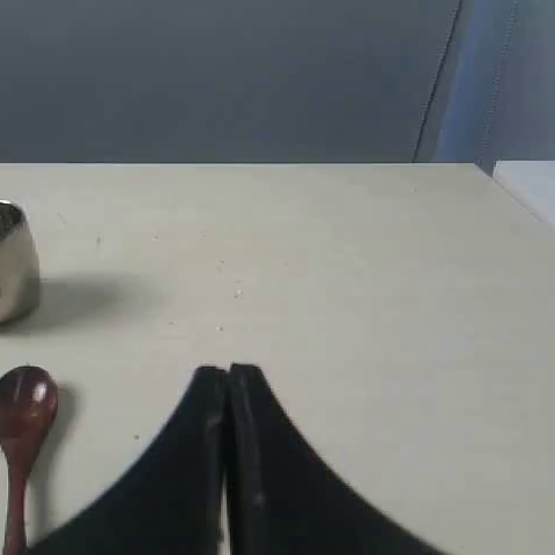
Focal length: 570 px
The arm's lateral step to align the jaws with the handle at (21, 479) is 10.8cm left.
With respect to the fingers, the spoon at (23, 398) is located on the left.
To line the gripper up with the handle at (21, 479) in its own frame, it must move 14.5cm down.
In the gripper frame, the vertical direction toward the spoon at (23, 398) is down.
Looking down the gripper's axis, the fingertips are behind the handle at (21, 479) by 14.1cm.
